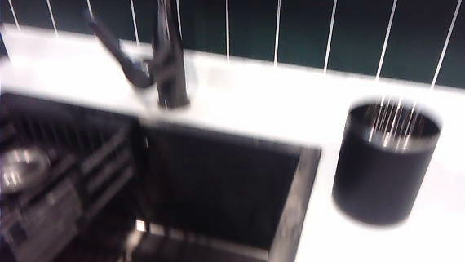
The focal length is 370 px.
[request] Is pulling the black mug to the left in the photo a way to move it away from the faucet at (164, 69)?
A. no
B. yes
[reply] A
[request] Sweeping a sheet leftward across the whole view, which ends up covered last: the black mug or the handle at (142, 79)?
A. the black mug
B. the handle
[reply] B
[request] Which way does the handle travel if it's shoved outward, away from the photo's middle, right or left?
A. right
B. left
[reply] B
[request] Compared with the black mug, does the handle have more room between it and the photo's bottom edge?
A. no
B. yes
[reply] B
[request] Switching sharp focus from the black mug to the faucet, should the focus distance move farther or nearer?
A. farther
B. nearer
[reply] A
